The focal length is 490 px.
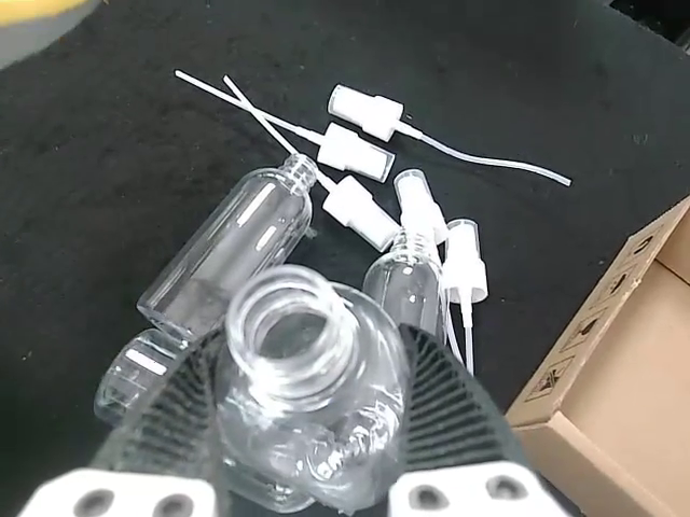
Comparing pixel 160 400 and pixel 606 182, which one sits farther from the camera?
pixel 606 182

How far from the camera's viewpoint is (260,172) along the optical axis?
0.783 feet

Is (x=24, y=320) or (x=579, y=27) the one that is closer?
(x=24, y=320)

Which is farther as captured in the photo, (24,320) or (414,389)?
(24,320)

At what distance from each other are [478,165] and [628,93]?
12.2 cm

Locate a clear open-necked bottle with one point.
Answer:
(298,372)

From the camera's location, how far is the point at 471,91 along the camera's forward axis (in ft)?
0.992

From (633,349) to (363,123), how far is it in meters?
0.187

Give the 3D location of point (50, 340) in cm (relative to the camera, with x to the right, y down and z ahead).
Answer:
(-13.3, 4.0, 22.6)

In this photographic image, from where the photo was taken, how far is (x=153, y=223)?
9.92 inches

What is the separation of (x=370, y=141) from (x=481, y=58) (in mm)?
99

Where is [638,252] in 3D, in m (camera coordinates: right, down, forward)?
(0.147, -0.001, 0.241)

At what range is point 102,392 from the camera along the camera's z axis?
0.203 metres

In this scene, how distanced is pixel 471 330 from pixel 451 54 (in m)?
0.177

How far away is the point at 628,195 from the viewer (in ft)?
0.937

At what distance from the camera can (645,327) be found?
0.262m

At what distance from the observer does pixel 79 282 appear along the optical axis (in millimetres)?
237

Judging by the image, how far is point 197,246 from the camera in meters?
0.222
